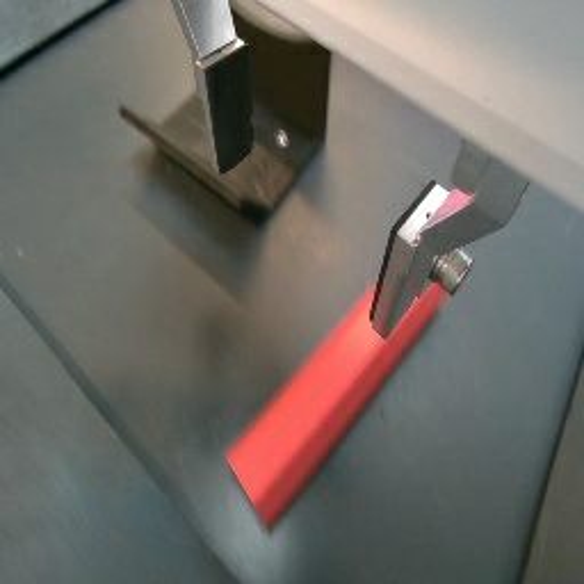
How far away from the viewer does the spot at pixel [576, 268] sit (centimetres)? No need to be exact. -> 24
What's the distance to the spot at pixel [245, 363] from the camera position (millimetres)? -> 219
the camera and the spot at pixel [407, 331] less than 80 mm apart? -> No.
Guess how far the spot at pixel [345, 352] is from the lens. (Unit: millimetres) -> 189
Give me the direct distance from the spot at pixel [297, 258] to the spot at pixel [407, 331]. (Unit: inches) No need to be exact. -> 3
